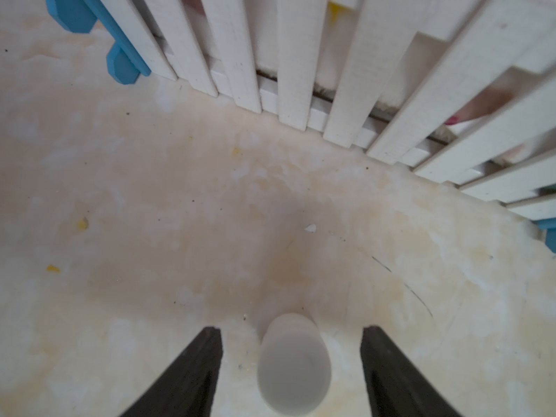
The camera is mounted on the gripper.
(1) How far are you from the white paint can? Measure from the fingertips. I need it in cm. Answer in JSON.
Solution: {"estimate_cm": 2.0}
